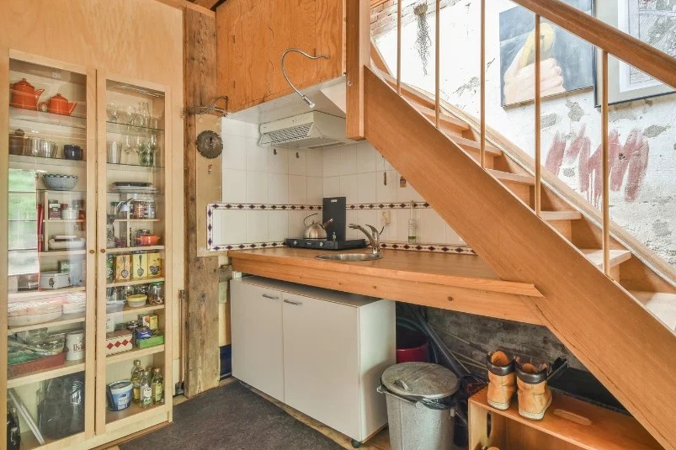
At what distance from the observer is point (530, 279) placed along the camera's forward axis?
1.39m

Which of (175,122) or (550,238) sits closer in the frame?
(550,238)

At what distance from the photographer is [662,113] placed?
71.0 inches

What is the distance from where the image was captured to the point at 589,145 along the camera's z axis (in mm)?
2019

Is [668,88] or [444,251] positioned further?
[444,251]

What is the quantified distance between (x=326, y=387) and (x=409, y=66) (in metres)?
2.33

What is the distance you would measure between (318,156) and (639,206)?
2.27 metres

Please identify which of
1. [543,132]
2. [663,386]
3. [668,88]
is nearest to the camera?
[663,386]

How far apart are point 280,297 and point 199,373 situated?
874 mm

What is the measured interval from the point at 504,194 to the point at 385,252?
1.37 meters

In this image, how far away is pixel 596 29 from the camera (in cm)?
122

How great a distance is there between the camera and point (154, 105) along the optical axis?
8.06 feet

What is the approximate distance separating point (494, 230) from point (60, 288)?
85.9 inches

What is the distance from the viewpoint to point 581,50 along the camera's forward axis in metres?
2.03

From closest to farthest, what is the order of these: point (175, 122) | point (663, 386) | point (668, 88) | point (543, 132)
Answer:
point (663, 386), point (668, 88), point (543, 132), point (175, 122)

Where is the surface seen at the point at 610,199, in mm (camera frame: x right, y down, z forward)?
(1367, -125, 1945)

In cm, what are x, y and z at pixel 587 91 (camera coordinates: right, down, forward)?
(129, -69, 202)

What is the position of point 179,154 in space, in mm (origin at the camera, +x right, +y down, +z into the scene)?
(-1093, -487, 2685)

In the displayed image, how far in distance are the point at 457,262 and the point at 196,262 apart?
1.74 m

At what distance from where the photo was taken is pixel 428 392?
68.9 inches

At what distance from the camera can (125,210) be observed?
92.7 inches

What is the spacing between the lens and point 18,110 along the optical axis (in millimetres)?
1972

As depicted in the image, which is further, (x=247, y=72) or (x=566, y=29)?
(x=247, y=72)
